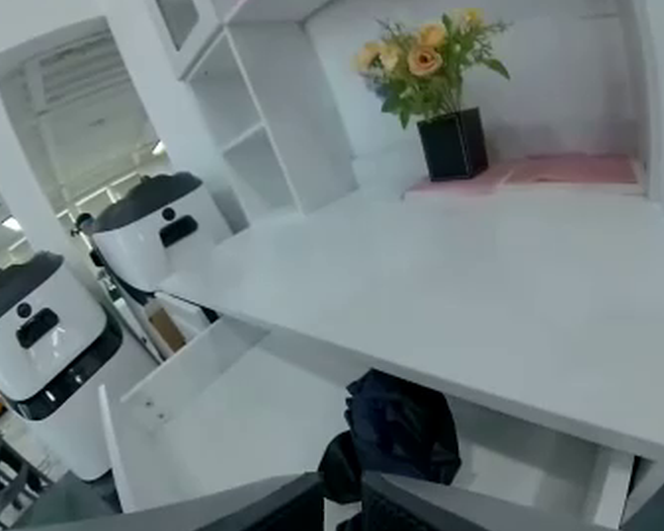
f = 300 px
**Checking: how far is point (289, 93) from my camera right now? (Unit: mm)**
~724 millimetres

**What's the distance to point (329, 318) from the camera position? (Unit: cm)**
~29.5 centimetres

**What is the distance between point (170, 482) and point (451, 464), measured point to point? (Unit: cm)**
~34.5 centimetres

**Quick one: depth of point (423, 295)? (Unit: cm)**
~27.1 centimetres

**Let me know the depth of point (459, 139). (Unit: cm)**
~48.3 centimetres

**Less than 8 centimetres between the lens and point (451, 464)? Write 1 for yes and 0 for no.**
0

